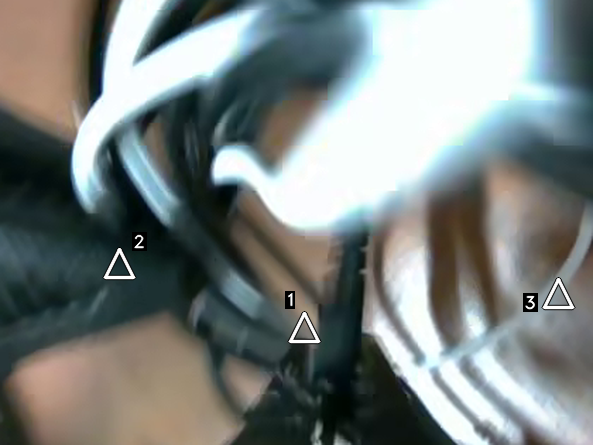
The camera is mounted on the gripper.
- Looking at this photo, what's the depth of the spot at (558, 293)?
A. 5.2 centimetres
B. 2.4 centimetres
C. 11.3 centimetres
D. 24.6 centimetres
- C
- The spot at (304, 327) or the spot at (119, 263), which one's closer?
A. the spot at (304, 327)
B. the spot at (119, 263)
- B
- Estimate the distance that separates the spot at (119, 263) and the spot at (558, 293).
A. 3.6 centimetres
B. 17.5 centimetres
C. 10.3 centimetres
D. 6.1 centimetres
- C
